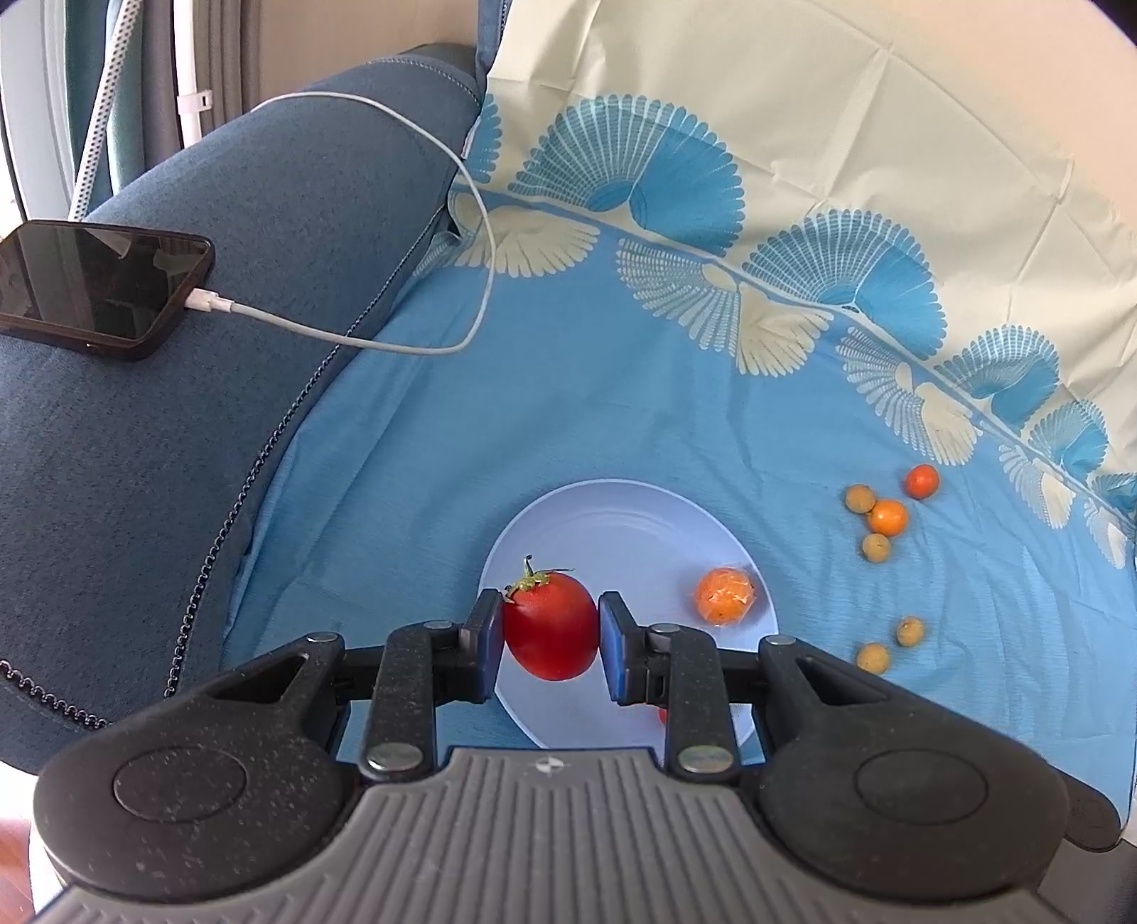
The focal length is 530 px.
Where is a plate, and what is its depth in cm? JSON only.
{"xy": [641, 540], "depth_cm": 34.3}
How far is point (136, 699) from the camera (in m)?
0.163
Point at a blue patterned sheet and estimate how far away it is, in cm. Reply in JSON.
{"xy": [764, 383], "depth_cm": 47.7}
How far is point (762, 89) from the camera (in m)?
0.404
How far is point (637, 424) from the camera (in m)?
0.403
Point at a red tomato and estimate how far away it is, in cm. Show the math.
Position in the image: (551, 610)
Edge pixels: (527, 670), (572, 577)
Apparent span = sqrt((572 - 527)^2 + (670 - 577)^2) = 103 px
True span ≈ 2.8 cm
Distance from the camera = focal length * true span / apparent span = 530 * 2.8 / 103 = 14.4 cm
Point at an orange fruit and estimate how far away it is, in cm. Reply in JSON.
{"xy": [724, 595], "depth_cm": 30.8}
